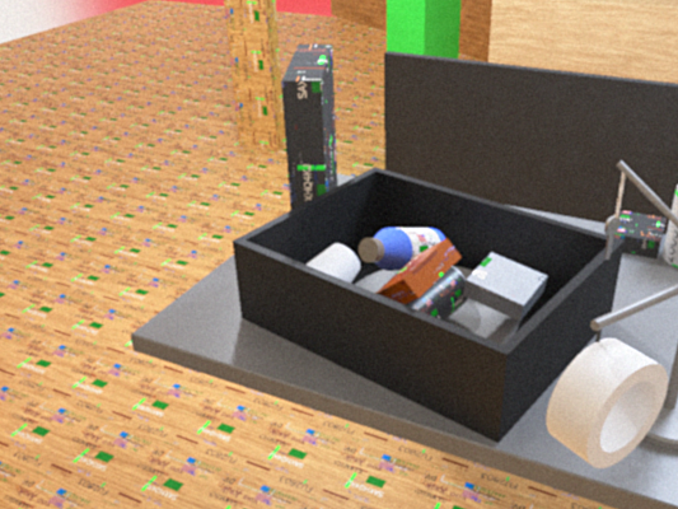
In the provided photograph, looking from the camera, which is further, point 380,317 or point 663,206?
point 380,317

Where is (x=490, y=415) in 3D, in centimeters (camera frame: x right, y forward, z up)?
(16.2, 80.6, -17.2)

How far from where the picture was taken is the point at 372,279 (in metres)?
1.09

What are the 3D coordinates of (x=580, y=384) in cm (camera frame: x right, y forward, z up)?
(21.4, 66.6, -11.6)

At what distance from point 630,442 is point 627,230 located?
1.739 ft

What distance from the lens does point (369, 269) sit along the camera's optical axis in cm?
114.2

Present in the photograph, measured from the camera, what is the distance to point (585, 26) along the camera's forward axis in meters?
2.60

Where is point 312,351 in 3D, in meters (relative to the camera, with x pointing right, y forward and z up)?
(-0.034, 0.969, -0.124)

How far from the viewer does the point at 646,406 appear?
2.330 ft

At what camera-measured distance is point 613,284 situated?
974mm

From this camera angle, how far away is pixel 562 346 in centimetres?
88.8

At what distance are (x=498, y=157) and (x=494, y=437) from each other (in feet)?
2.79

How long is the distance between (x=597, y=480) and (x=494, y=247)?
15.68 inches

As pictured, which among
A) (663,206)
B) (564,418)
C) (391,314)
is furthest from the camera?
(391,314)

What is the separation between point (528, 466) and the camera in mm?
796

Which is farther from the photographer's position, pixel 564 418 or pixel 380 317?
pixel 380 317

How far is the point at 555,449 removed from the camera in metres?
0.80

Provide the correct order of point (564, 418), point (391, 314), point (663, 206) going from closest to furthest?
point (564, 418) < point (663, 206) < point (391, 314)

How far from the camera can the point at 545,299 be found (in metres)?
1.05

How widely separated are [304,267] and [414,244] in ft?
0.47

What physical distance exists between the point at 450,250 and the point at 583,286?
0.16 metres

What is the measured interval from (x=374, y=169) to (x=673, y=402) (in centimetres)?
55.2
